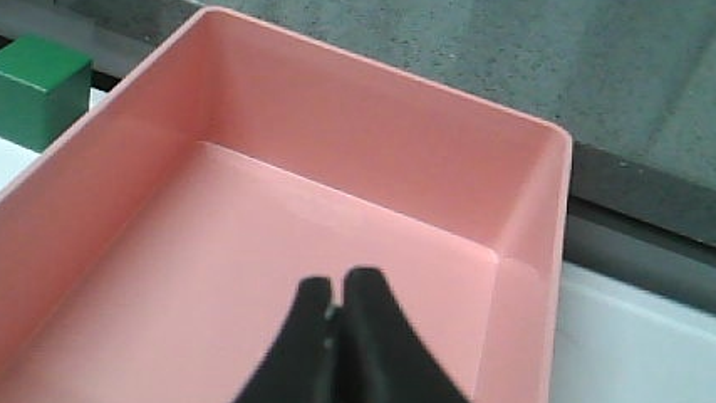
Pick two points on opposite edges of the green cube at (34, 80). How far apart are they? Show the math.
Real size: about 6.6 cm
Opposite edges: (11, 139), (50, 43)
Size in pixels = sqrt((50 - 11)^2 + (139 - 43)^2) = 104 px
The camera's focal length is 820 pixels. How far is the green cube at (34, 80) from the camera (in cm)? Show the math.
Distance = focal length * real size / size in pixels = 820 * 6.6 / 104 = 52.0 cm
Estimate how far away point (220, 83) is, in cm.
53.8
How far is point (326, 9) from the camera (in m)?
0.568
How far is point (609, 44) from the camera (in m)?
0.634
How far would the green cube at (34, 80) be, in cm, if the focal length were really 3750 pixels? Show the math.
Distance = focal length * real size / size in pixels = 3750 * 6.6 / 104 = 238.0 cm
